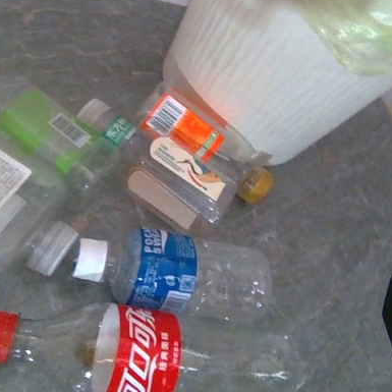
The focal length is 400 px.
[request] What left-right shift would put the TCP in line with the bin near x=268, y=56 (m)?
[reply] Something like 0.072m to the right.
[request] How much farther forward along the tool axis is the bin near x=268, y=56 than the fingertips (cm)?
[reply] Approx. 29.0cm.
